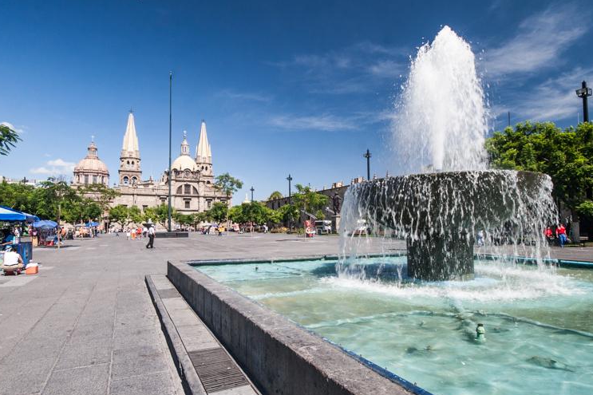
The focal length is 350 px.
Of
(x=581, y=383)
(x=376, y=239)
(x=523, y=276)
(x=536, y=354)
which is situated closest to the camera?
(x=581, y=383)

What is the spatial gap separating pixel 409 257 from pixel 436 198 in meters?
1.67

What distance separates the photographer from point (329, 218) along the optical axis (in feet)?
189

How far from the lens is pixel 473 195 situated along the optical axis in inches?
260

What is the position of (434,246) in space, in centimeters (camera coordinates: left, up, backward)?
(-280, -103, -732)

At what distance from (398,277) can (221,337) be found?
5.07 meters

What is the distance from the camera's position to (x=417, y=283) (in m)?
7.02

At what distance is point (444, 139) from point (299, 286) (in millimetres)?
6644

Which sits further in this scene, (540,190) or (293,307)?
(540,190)

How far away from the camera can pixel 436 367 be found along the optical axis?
3.00m

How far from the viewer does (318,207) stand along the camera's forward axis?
5558 cm

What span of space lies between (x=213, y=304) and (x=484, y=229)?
6.06 meters

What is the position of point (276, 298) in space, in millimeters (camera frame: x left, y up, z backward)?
(340, -1693, -5734)

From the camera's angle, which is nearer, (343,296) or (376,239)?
(343,296)

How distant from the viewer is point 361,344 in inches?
140

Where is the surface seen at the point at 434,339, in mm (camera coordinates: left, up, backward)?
(-1431, -1488, -3696)

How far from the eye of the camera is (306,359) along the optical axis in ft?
6.70

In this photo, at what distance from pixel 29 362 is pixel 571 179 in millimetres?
29328

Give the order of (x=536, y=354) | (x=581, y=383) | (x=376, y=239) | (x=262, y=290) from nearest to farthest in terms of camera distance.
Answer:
1. (x=581, y=383)
2. (x=536, y=354)
3. (x=262, y=290)
4. (x=376, y=239)

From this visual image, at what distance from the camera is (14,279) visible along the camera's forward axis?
8949mm

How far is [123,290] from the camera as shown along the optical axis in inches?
294

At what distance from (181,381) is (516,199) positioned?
260 inches

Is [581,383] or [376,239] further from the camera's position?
[376,239]
